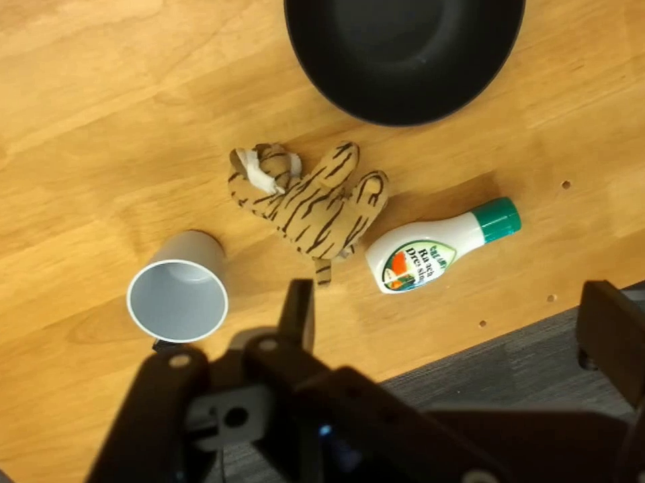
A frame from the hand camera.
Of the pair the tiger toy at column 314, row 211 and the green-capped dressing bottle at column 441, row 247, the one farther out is the green-capped dressing bottle.
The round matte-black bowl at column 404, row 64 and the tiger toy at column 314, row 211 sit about 5.9 inches from each other.
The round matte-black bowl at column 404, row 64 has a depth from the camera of 16.2 inches.
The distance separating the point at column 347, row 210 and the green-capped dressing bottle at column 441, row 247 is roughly 4.4 inches.
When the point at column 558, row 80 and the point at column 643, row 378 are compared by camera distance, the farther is the point at column 558, row 80.
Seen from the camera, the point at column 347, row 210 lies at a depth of 15.5 inches.
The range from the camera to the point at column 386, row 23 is 15.8 inches.
